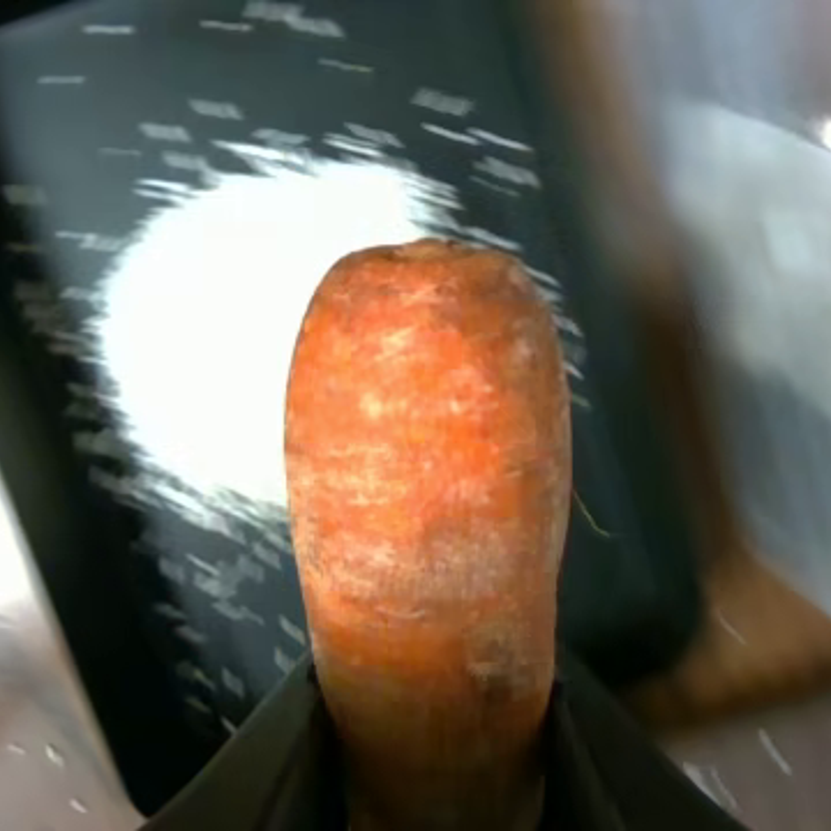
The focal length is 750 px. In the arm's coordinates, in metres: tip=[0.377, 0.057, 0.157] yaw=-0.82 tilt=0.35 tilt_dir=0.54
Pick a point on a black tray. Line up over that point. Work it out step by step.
Black tray: pixel (5, 91)
Where the gripper would land: (423, 681)
Gap right in the image ≈ -0.124 m
Gap up in the image ≈ 0.120 m
Image right, in the arm's axes = (cos(yaw), sin(yaw)) = (cos(-0.82), sin(-0.82)) = (0.682, -0.731)
Image up, in the arm's axes = (-sin(yaw), cos(yaw)) = (0.731, 0.682)
Move = gap right · image right + gap up · image up = -0.124 · (0.682, -0.731) + 0.120 · (0.731, 0.682) = (0.003, 0.172) m
Target = tip + move = (0.377, 0.057) + (0.003, 0.172) = (0.380, 0.229) m
Distance to move = √(0.003² + 0.172²) = 0.172 m
Already lined up (within 0.02 m)? 0.172 ≥ 0.02, so no
